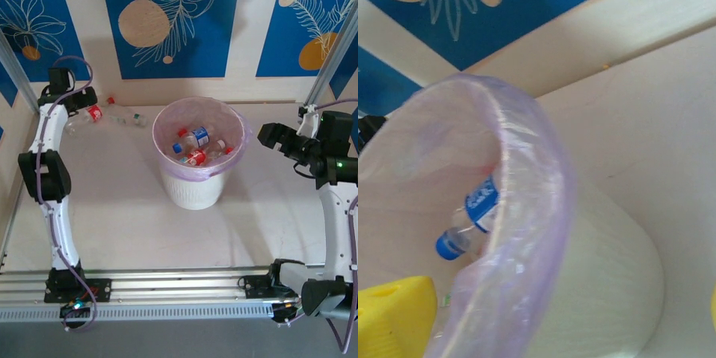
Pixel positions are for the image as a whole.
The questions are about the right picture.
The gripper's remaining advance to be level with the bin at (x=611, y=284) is 4.9 in.
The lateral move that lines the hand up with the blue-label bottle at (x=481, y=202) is 3.4 in left.
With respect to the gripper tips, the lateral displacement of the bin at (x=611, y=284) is 1.3 in right.
